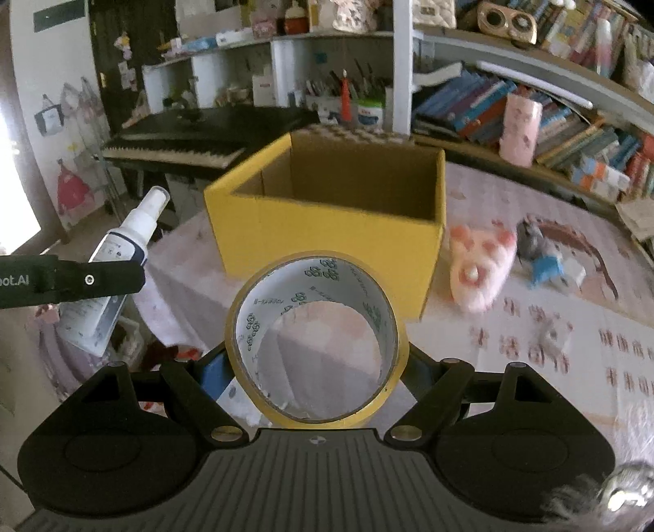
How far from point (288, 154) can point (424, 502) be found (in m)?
0.478

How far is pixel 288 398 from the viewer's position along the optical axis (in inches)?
15.86

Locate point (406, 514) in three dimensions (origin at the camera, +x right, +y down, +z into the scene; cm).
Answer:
(1.4, 3.7, 3.5)

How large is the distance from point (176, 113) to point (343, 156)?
0.970 metres

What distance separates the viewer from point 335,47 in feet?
2.787

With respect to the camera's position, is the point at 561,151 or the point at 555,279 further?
the point at 561,151

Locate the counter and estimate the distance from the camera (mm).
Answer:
(531, 336), 276 mm

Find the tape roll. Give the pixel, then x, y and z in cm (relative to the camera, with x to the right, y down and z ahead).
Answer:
(316, 340), at (0.0, 6.7, 29.7)

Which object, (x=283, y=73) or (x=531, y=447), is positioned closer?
(x=531, y=447)

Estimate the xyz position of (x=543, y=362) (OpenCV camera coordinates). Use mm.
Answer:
(242, 97, 249)

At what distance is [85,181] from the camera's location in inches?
72.42

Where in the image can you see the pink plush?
[480,266]

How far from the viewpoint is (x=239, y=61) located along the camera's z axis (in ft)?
3.407

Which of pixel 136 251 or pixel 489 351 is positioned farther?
pixel 489 351

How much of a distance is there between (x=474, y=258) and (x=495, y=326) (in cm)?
8.2

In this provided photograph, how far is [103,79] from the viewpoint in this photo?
1552mm

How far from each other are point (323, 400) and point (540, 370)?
0.828 ft

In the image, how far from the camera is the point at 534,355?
25.7 cm

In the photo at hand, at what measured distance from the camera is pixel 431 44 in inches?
26.91

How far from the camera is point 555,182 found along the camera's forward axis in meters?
0.539
